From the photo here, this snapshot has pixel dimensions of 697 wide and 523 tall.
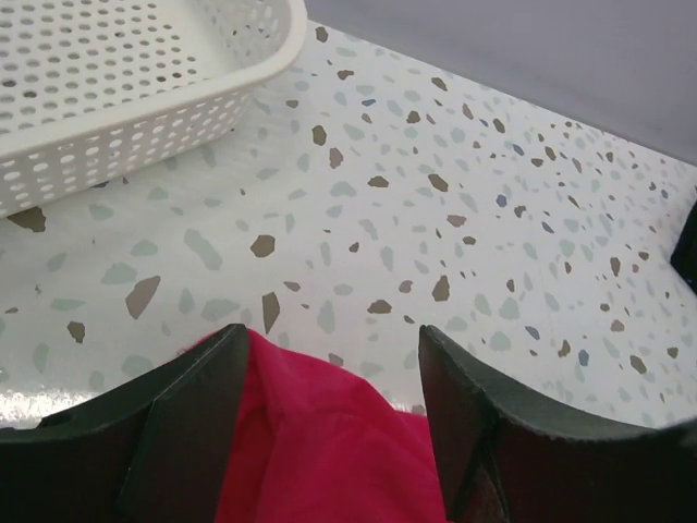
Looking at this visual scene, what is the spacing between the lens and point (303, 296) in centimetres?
28.0

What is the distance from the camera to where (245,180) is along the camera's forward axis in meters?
0.297

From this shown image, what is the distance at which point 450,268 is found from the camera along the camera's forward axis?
13.46 inches

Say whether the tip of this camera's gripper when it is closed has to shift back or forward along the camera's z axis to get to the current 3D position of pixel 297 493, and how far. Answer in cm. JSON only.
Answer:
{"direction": "forward", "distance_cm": 6.0}

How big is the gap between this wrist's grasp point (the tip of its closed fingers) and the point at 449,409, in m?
0.055

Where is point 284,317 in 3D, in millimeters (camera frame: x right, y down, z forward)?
(-45, 33, 270)

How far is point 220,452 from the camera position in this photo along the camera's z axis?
116 mm

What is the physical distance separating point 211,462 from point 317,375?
0.396ft

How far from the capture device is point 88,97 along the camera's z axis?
267 millimetres

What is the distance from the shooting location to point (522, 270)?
1.232ft

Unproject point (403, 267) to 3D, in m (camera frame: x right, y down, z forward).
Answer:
(0.036, 0.002, 0.324)

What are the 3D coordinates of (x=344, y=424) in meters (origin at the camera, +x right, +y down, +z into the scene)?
(-0.006, 0.085, 0.226)

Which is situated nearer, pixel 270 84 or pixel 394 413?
pixel 394 413

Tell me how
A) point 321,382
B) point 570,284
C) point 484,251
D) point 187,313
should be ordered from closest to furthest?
point 321,382
point 187,313
point 484,251
point 570,284

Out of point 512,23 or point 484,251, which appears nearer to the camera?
point 484,251

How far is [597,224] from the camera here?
45.0cm

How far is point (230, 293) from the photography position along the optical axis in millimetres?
261

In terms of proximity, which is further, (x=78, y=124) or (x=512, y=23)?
(x=512, y=23)

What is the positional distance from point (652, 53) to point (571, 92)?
0.277 feet

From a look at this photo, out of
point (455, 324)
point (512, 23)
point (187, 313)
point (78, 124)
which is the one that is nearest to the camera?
point (78, 124)

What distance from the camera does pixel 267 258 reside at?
28.0cm

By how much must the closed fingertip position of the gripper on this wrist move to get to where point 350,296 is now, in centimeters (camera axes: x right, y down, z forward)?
(0.4, -0.2, 14.6)

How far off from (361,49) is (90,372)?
350mm

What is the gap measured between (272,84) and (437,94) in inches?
6.77

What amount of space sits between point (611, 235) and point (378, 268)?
29.6 cm

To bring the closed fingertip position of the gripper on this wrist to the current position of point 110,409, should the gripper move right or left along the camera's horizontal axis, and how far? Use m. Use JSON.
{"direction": "left", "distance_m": 0.037}

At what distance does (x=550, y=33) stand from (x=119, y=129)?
1.426 ft
